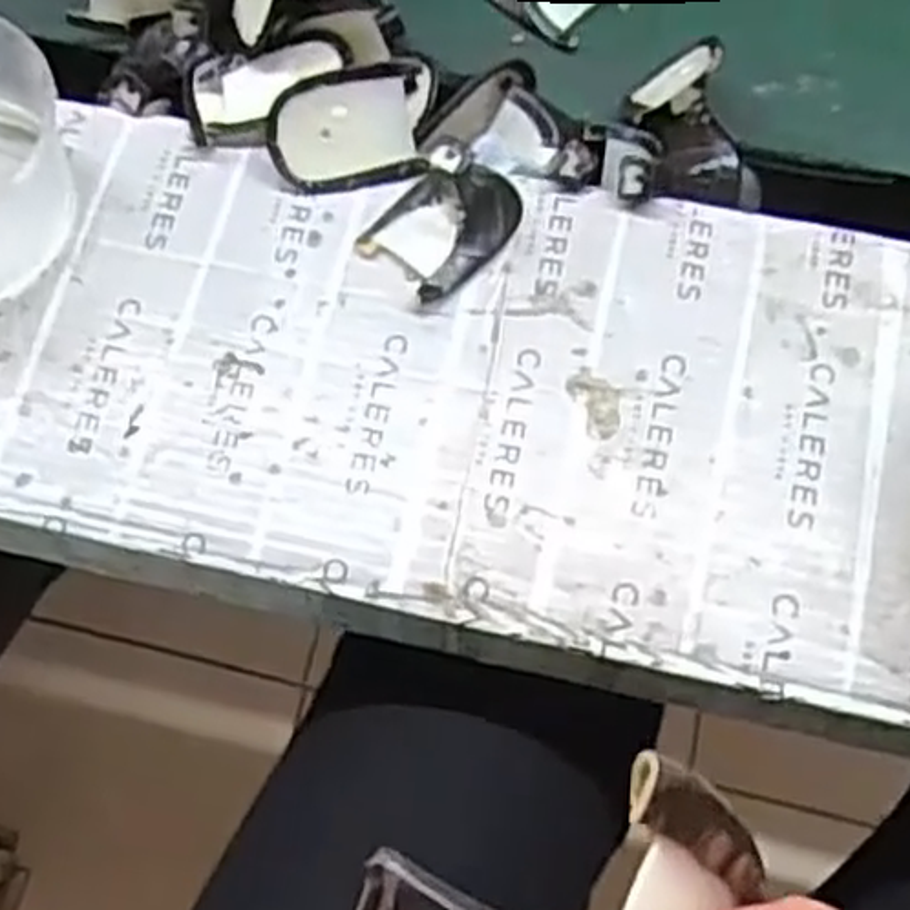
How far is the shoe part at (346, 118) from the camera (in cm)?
52.5
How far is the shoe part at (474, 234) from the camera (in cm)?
49.7
